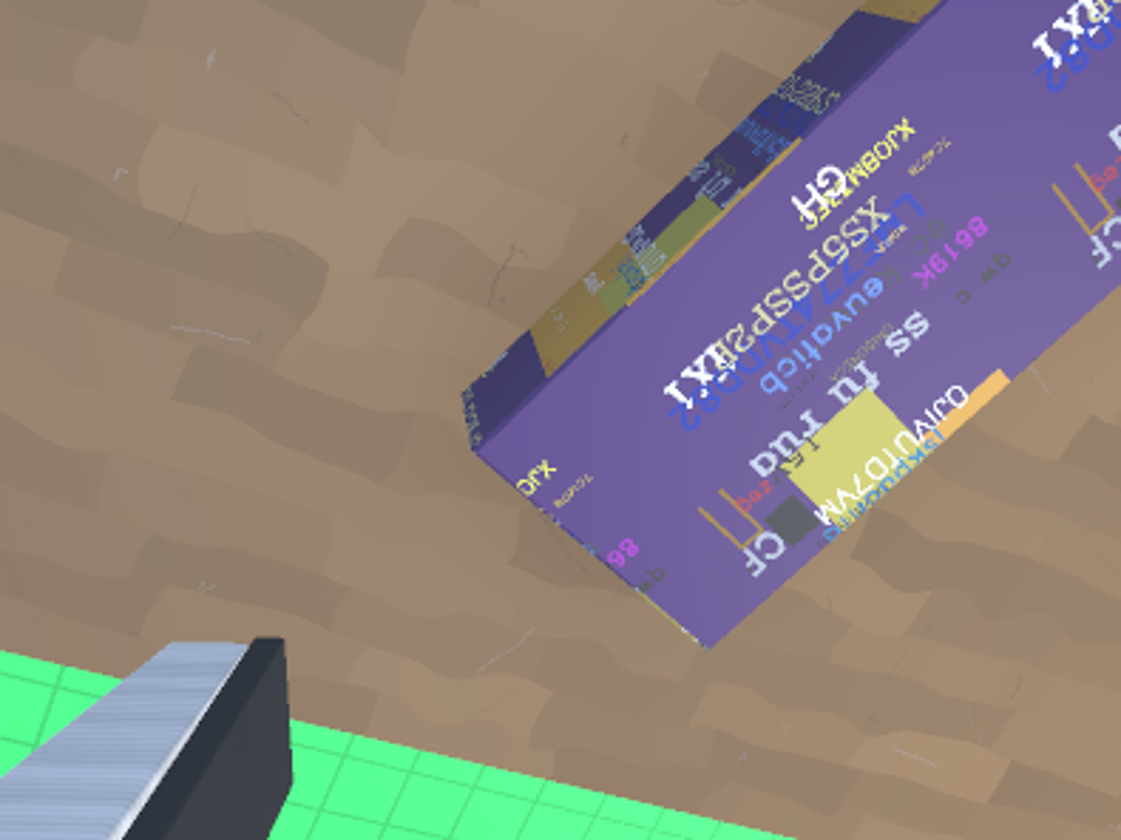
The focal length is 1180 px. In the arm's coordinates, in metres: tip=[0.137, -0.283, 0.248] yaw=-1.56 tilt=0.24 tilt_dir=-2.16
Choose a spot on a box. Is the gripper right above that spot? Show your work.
Box: at (881, 242)
Going straight down, the gripper lands at: (582, 220)
Gap right in the image ~ 0.051 m
Gap up in the image ~ 0.001 m
Image right, in the arm's axes = (cos(yaw), sin(yaw)) = (cos(-1.56), sin(-1.56)) = (0.011, -1.000)
Image up, in the arm's axes = (-sin(yaw), cos(yaw)) = (1.000, 0.011)
Move = gap right * image right + gap up * image up = 0.051 * (0.011, -1.000) + 0.001 * (1.000, 0.011) = (0.002, -0.051) m
Goal = tip + move = (0.137, -0.283) + (0.002, -0.051) = (0.139, -0.334) m
Distance to move = sqrt(0.002**2 + (-0.051)**2) = 0.051 m
Lined up (within 0.02 m)? 0.051 >= 0.02, so no
